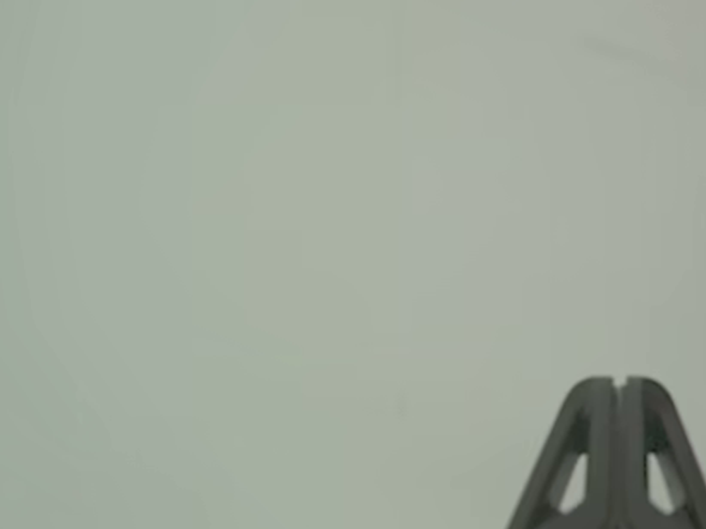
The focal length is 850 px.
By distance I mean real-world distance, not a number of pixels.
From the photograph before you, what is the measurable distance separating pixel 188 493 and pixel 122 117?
29.7cm

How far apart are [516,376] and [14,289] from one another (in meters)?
0.350

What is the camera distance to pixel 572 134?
0.532 m

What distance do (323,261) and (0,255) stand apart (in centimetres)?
21.6

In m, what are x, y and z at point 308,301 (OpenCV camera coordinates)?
(-0.030, 0.027, 0.626)

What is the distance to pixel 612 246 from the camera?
21.77 inches

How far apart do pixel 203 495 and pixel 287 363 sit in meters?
0.147

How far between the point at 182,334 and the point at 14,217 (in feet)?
0.417

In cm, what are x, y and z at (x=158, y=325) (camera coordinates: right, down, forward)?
(-13.2, 4.5, 66.1)

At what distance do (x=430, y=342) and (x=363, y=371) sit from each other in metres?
0.056

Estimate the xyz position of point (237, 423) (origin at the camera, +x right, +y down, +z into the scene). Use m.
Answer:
(-0.085, 0.121, 0.682)

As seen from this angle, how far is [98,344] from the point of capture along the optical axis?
0.678m

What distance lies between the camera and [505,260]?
577 millimetres

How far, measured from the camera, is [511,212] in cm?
56.3

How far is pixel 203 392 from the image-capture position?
0.676 m

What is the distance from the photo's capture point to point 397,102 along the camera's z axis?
55.6 centimetres

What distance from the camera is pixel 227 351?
2.160ft

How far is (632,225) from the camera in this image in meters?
0.544
